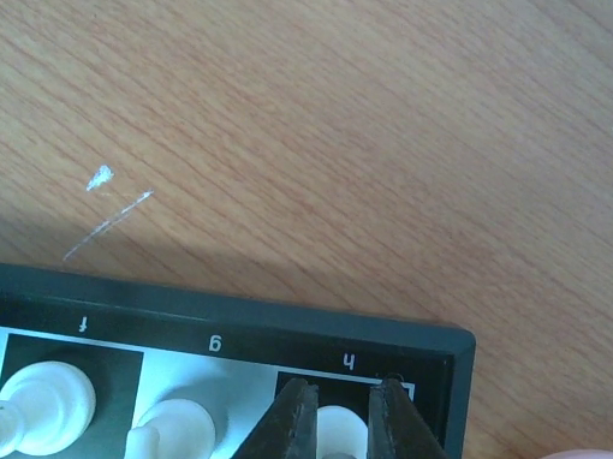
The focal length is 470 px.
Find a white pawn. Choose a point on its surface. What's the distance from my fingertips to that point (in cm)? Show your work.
Where the fingertips would meet: pixel (347, 406), depth ≈ 9.5 cm
White pawn: pixel (43, 409), depth ≈ 9.6 cm
Forward = object depth - fingertip depth = 9.6 - 9.5 = 0.1 cm
Right of the fingertips ≈ -6.3 cm
Down from the fingertips ≈ 0.1 cm
Total distance = √(forward² + right² + down²) = √(0.1² + (-6.3)² + 0.1²) = 6.3 cm
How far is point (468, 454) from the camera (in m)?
0.128
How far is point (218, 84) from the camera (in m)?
0.131
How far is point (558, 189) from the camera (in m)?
0.134
